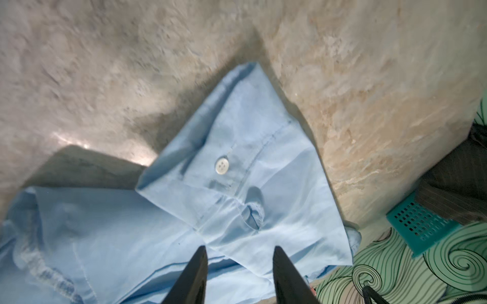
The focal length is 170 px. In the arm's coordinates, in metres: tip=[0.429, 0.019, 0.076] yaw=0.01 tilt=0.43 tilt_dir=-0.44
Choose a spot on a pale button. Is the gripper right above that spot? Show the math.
Pale button: at (222, 164)
Where the gripper would land: (215, 192)
Offset right in the picture ≈ 0.009 m
Offset up in the picture ≈ 0.020 m
Picture right, in the arm's axes = (cos(yaw), sin(yaw)) = (cos(0.01), sin(0.01)) = (1.000, 0.010)
Picture up, in the arm's axes = (-sin(yaw), cos(yaw)) = (-0.010, 1.000)
Move = offset right × picture right + offset up × picture up = 0.009 × (1.000, 0.010) + 0.020 × (-0.010, 1.000) = (0.009, 0.020) m
Target = tip + move = (0.429, 0.019) + (0.009, 0.020) = (0.438, 0.039) m
Length of the move = √(0.009² + 0.020²) = 0.022 m
Lined up (within 0.02 m)? 0.022 ≥ 0.02, so no
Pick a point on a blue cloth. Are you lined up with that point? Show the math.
Blue cloth: at (97, 246)
Where the gripper would land: (215, 192)
Offset right in the picture ≈ -0.076 m
Offset up in the picture ≈ -0.005 m
Picture right, in the arm's axes = (cos(yaw), sin(yaw)) = (cos(0.01), sin(0.01)) = (1.000, 0.010)
Picture up, in the arm's axes = (-sin(yaw), cos(yaw)) = (-0.010, 1.000)
Move = offset right × picture right + offset up × picture up = -0.076 × (1.000, 0.010) + (-0.005) × (-0.010, 1.000) = (-0.076, -0.006) m
Target = tip + move = (0.429, 0.019) + (-0.076, -0.006) = (0.353, 0.013) m
Length of the move = √((-0.076)² + (-0.006)²) = 0.076 m
Lined up (within 0.02 m)? 0.076 ≥ 0.02, so no
